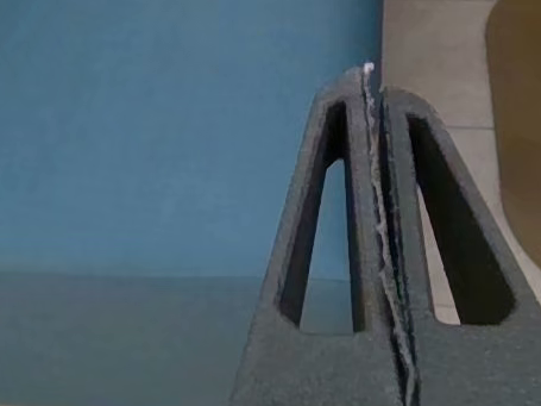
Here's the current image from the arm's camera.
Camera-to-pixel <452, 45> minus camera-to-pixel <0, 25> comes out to 23 inches.
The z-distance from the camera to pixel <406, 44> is 55 inches.
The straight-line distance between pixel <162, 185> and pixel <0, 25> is 11 inches.
